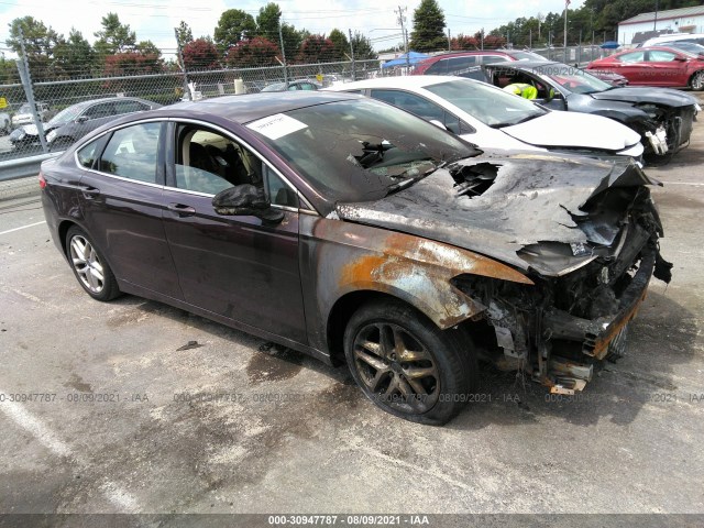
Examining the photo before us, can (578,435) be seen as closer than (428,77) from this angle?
Yes

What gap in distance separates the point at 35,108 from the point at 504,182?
419 inches

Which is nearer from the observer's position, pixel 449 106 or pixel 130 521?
pixel 130 521

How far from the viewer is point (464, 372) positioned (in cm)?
273

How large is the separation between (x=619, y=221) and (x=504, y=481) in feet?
4.96

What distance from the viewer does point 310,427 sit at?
3.05m

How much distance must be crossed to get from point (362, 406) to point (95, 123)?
36.8ft

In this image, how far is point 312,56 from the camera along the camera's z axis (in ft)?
75.0

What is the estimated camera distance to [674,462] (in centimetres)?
257

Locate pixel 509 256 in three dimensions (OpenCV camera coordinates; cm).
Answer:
(72, -3, 249)

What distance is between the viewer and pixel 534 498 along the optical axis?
7.98ft

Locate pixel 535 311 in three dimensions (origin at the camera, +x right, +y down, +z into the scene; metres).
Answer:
(0.86, 0.22, 2.56)

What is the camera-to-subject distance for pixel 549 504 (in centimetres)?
239

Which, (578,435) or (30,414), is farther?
(30,414)

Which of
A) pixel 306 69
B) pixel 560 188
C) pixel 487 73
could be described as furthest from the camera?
pixel 306 69

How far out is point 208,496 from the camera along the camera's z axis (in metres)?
2.62

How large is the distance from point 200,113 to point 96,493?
2.34 meters

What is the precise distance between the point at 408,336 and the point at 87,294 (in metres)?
3.68

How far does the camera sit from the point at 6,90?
1044cm

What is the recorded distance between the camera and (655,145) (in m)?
7.81

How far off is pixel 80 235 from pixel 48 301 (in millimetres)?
880

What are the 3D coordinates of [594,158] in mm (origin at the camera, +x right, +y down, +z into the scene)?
(1613, -699, 3645)

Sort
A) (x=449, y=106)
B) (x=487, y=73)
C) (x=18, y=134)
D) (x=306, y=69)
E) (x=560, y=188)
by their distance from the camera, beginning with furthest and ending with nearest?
(x=306, y=69) → (x=18, y=134) → (x=487, y=73) → (x=449, y=106) → (x=560, y=188)
